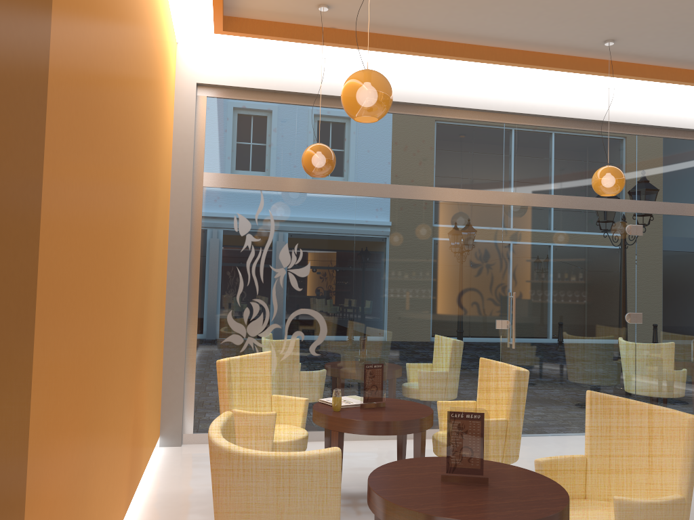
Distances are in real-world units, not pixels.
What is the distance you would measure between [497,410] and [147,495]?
2.68 meters

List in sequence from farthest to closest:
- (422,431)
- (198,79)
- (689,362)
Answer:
(689,362), (198,79), (422,431)

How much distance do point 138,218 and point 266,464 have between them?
2.30 meters

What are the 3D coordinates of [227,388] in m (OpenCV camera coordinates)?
(-0.83, 0.89, 4.17)

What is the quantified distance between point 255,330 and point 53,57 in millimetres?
4300

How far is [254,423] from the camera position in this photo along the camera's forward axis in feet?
13.4

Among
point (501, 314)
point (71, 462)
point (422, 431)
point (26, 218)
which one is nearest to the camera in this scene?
point (26, 218)

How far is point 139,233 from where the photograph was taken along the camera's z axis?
386cm

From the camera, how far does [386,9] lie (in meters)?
5.29

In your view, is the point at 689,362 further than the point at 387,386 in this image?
Yes

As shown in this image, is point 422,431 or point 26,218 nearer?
point 26,218

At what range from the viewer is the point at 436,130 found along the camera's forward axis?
6.42 meters

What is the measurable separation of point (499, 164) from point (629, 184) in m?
1.60

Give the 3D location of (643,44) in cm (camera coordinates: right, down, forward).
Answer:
(289, -210, 585)

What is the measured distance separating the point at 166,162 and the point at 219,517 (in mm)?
3812

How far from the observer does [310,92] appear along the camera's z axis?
6.07 m

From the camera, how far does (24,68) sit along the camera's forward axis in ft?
5.26

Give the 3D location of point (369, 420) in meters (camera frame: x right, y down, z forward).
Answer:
(0.14, 1.05, 3.94)

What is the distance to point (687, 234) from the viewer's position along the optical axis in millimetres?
6983

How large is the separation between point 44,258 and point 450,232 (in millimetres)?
4993

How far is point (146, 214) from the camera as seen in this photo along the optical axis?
4144 millimetres

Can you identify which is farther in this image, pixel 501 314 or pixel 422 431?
pixel 501 314

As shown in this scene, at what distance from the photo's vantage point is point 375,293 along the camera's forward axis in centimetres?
621
